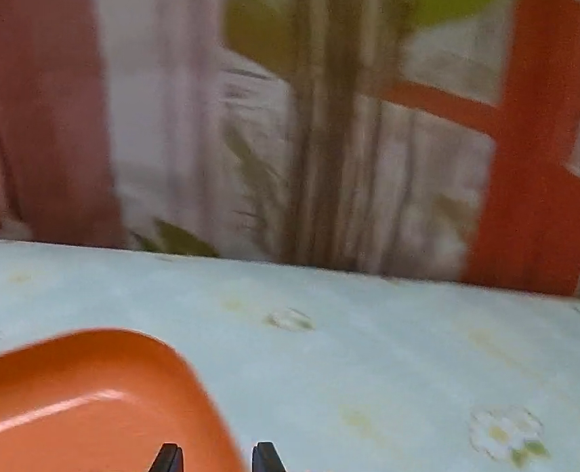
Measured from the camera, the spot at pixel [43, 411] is 20.8 centimetres away.
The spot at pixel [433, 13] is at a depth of 29.2 centimetres.
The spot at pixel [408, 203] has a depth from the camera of 36.0 centimetres.
